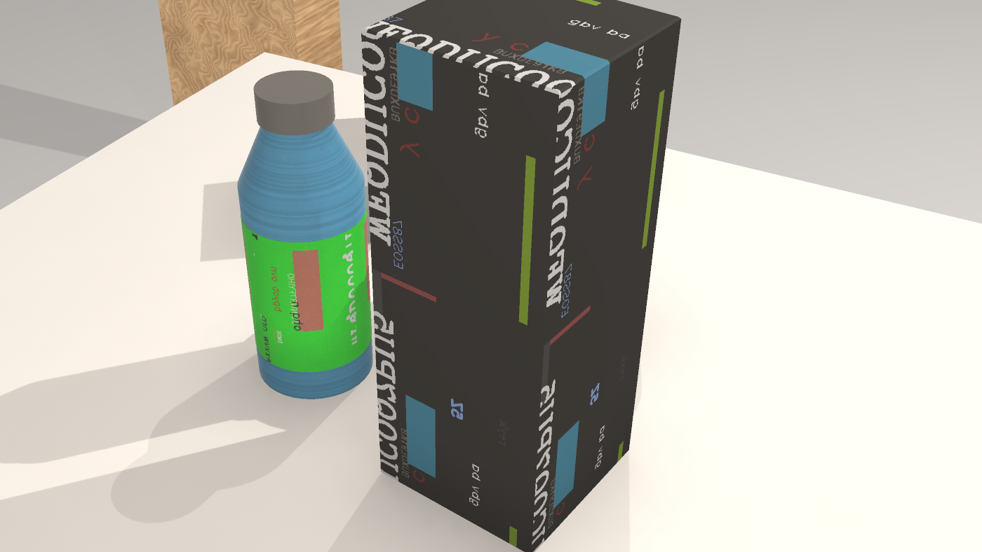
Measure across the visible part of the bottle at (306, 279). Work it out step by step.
Physical span ≈ 14.0 cm
Edge pixels: (294, 70), (313, 399)
Span in pixels = √((313 - 294)² + (399 - 70)²) = 330 px
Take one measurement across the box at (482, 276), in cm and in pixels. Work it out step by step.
Physical span ≈ 10.0 cm
Edge pixels: (372, 276), (649, 276)
Span in pixels = 649 - 372 = 277 px
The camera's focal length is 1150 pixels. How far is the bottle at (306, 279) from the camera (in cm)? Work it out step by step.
Distance from the camera = focal length × physical span / span in pixels = 1150 × 14.0 / 330 = 48.8 cm
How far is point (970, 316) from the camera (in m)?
0.552
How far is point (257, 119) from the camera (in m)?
0.437
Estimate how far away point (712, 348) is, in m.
0.527
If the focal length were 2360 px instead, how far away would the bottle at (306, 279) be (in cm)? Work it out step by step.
Distance from the camera = focal length × physical span / span in pixels = 2360 × 14.0 / 330 = 100.1 cm
